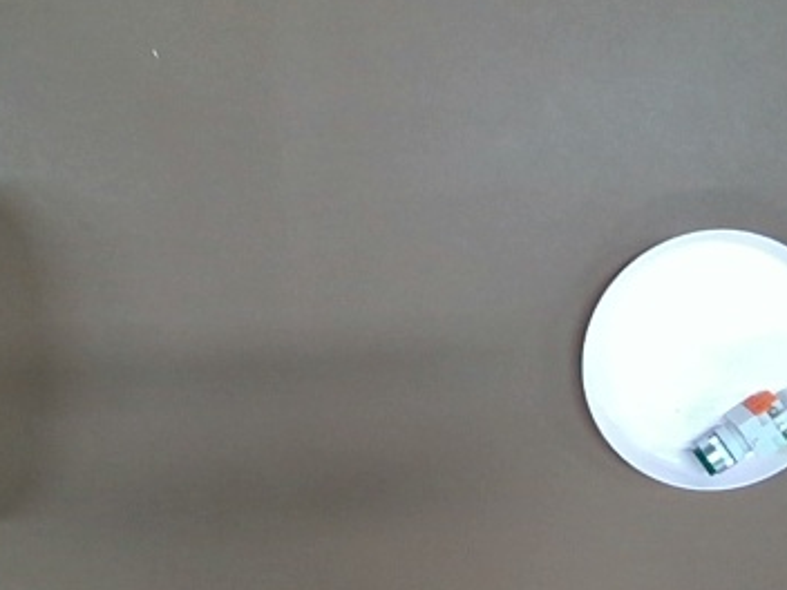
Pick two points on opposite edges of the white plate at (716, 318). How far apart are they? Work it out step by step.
Actual size ≈ 18.1 cm
Edge pixels: (715, 231), (715, 488)
Size in pixels = 488 - 231 = 257 px
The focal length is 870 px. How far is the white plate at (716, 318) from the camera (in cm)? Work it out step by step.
Depth = focal length × actual size / size in pixels = 870 × 18.1 / 257 = 61.3 cm
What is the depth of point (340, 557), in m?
0.661
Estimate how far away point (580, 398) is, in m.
0.630
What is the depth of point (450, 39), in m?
0.588
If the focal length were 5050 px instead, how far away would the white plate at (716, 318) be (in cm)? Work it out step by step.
Depth = focal length × actual size / size in pixels = 5050 × 18.1 / 257 = 355.7 cm
